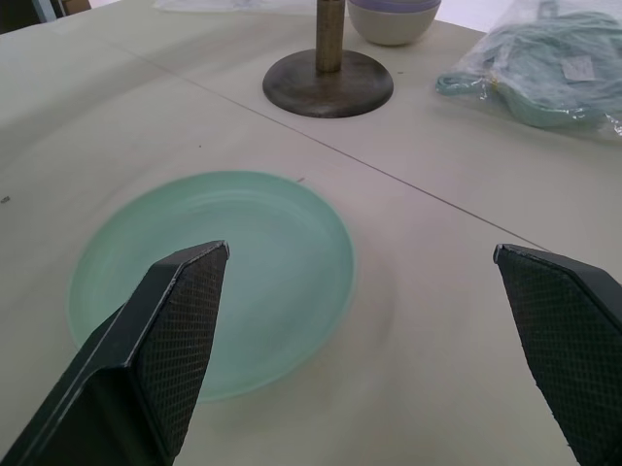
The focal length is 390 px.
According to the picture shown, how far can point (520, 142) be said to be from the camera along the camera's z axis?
38.8 cm

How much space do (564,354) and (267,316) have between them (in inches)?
7.46

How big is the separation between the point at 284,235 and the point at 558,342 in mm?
233

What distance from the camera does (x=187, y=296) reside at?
7.5cm

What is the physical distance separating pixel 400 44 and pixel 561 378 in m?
0.552

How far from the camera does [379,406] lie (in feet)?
0.689

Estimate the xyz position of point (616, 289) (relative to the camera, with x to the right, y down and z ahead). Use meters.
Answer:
(0.056, 0.010, 0.069)

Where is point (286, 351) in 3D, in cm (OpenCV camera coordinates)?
(-1.2, 7.0, 22.6)

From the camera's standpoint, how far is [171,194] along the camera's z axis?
31.1 cm

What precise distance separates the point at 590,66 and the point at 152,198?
18.17 inches

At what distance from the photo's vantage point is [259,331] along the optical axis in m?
0.238

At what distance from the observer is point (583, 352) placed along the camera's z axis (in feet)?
0.226

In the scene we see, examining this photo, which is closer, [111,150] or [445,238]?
[445,238]

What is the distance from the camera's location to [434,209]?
1.065ft

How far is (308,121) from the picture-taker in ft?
1.367

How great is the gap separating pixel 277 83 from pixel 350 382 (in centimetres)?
36.2

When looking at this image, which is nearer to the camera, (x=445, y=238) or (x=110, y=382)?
(x=110, y=382)

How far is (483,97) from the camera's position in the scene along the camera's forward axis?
40.8cm

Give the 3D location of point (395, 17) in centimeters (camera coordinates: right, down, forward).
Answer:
(11.6, -27.9, 49.3)

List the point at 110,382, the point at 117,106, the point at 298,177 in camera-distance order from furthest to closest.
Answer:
the point at 117,106, the point at 298,177, the point at 110,382

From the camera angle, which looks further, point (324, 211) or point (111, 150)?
point (111, 150)

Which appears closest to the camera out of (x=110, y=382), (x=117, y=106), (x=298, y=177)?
(x=110, y=382)

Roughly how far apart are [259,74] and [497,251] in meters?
0.464
